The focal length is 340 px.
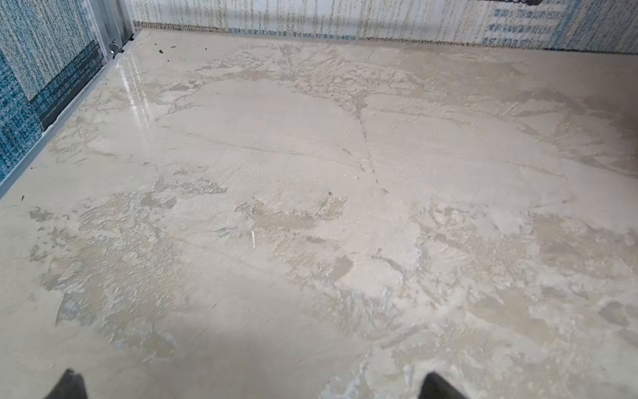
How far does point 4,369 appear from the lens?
0.140 meters

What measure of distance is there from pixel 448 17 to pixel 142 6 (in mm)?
350

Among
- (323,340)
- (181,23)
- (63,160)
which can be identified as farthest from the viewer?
(181,23)

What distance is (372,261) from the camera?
0.210 meters

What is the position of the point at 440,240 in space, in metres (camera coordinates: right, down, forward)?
(0.070, 0.023, 0.226)

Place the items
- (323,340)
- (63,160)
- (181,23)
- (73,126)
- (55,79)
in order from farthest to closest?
(181,23) → (55,79) → (73,126) → (63,160) → (323,340)

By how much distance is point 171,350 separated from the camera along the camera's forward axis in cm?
16.0

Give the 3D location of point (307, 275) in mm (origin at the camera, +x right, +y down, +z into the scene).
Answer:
(-8, 41, 198)

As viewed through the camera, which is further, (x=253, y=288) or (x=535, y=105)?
(x=535, y=105)

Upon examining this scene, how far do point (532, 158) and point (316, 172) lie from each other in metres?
0.160

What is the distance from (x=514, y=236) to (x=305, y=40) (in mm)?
275

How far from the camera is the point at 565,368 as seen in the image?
0.188 metres

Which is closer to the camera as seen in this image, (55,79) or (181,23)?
(55,79)

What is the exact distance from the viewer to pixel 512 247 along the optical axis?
229 mm

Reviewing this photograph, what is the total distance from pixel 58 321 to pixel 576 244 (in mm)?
301

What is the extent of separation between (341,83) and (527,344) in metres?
0.234

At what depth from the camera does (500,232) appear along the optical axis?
23.6 centimetres

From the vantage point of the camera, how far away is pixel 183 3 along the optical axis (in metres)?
0.375

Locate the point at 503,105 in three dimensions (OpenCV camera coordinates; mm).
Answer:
(153, -76, 328)

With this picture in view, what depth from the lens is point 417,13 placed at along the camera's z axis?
39.3 cm

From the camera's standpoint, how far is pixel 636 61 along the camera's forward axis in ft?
1.291

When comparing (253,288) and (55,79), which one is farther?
(55,79)
